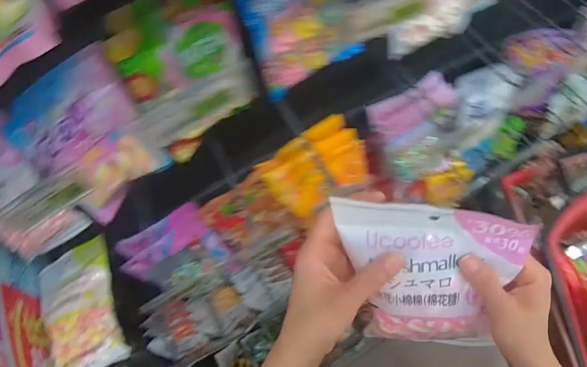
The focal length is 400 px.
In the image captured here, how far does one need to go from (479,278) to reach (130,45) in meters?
0.431

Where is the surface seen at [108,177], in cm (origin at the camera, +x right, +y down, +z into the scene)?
(-25.4, -0.8, 50.7)

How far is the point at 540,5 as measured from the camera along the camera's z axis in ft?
2.421

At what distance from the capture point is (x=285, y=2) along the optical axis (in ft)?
1.641

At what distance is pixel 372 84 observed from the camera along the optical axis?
3.539ft

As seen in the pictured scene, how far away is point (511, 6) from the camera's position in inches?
29.39

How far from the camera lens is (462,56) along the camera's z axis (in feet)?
3.044

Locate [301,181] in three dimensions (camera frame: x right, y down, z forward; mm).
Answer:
(12, -4, 626)

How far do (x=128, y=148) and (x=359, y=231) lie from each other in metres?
0.339

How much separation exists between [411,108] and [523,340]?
1.489 ft

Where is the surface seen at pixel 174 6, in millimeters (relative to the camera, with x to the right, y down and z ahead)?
(-147, -195, 418)

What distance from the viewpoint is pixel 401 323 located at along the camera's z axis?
35.0cm

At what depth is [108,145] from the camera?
47.5cm

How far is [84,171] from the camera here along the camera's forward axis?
47.1 cm

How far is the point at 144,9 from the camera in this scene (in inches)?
16.47

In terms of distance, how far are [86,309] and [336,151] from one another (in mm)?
456

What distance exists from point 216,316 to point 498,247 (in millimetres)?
711
